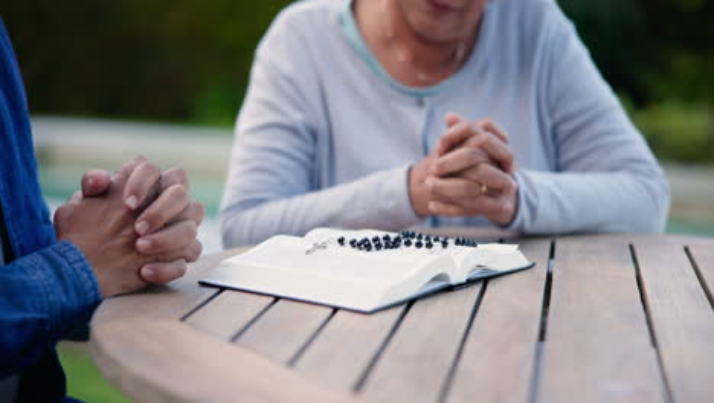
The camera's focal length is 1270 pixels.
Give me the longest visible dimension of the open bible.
28 cm.

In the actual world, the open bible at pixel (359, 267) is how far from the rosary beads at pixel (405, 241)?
8 cm.

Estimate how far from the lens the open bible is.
107 cm.

